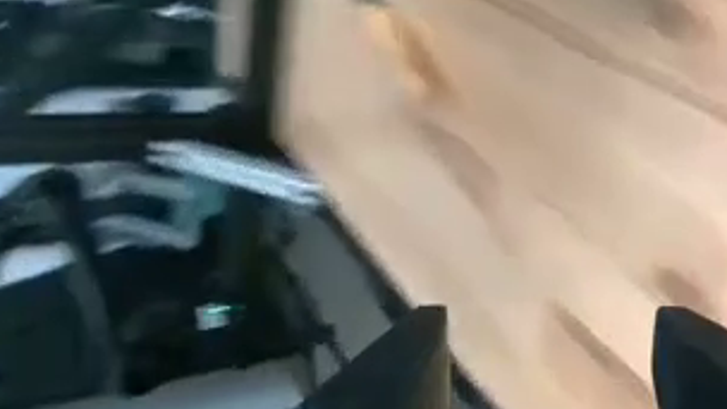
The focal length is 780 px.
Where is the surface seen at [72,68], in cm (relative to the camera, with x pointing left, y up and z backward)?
(23.2, 11.1, -67.8)

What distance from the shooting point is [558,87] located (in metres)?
0.381

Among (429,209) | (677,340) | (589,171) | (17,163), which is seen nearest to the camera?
(677,340)

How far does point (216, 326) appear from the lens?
87.6cm

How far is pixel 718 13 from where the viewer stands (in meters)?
0.286

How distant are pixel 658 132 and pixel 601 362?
12.0 centimetres

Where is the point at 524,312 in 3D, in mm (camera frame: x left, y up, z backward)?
(-91, -60, -425)

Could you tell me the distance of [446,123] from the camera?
483 millimetres

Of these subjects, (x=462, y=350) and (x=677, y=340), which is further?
(x=462, y=350)

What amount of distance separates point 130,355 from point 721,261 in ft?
2.127

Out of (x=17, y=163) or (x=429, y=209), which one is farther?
(x=17, y=163)

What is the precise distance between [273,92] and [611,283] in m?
0.472

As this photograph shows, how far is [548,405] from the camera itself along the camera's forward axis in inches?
16.18

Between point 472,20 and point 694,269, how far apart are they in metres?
0.207

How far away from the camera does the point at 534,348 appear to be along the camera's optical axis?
418 mm

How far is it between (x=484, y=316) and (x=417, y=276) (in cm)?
8.4

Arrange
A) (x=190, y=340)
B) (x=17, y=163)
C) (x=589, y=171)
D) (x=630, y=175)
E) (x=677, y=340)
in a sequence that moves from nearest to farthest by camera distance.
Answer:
1. (x=677, y=340)
2. (x=630, y=175)
3. (x=589, y=171)
4. (x=17, y=163)
5. (x=190, y=340)

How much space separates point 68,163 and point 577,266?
1.593 feet

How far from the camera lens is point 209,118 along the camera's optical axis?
0.749 metres

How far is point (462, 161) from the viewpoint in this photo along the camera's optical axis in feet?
1.539

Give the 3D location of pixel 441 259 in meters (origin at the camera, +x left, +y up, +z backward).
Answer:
(-0.052, -0.036, -0.505)

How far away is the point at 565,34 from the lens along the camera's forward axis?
0.371 meters

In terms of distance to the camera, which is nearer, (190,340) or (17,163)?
(17,163)
